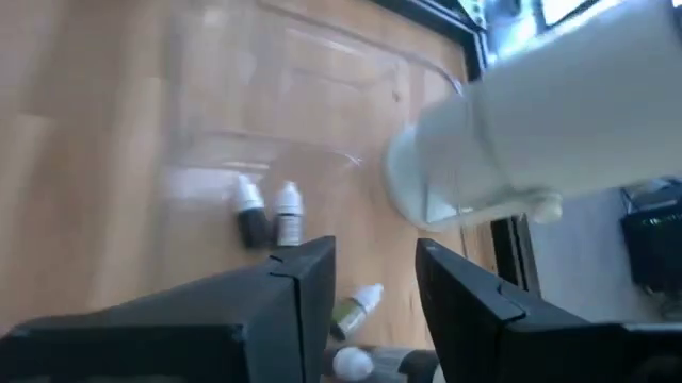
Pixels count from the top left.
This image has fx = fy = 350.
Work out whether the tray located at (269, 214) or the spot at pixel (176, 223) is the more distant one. The tray located at (269, 214).
